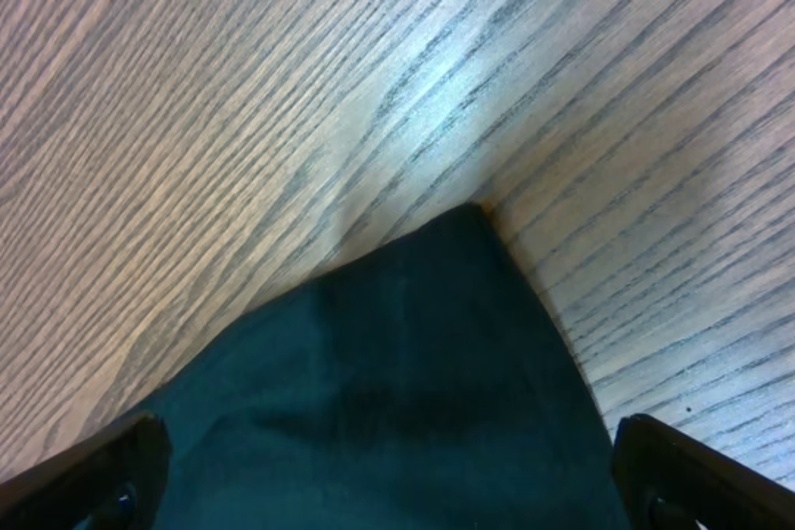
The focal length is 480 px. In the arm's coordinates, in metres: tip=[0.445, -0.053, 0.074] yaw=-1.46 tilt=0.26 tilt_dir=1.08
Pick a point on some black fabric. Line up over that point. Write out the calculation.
Black fabric: pixel (380, 407)
Spot straight below the gripper: (439, 303)
Error right in the picture: about -0.021 m
Error up in the picture: about -0.044 m
Picture right, in the arm's axes = (cos(yaw), sin(yaw)) = (cos(-1.46), sin(-1.46)) = (0.111, -0.994)
Picture up, in the arm's axes = (-sin(yaw), cos(yaw)) = (0.994, 0.111)
Move = error right * picture right + error up * picture up = -0.021 * (0.111, -0.994) + (-0.044) * (0.994, 0.111) = (-0.046, 0.016) m
Goal = tip + move = (0.445, -0.053) + (-0.046, 0.016) = (0.399, -0.037) m
Distance to move = sqrt((-0.046)^2 + 0.016^2) = 0.049 m
Lined up to begin with (within 0.02 m)? 0.049 >= 0.02, so no
